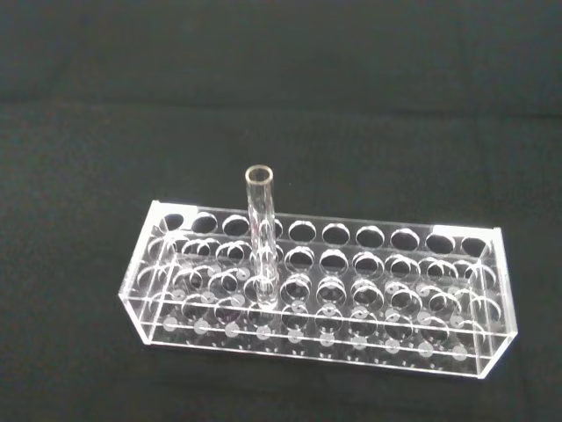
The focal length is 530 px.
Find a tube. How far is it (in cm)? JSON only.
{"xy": [258, 175], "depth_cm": 31.3}
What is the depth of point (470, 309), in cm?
37.2
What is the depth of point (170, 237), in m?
0.391
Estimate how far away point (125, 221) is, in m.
0.476
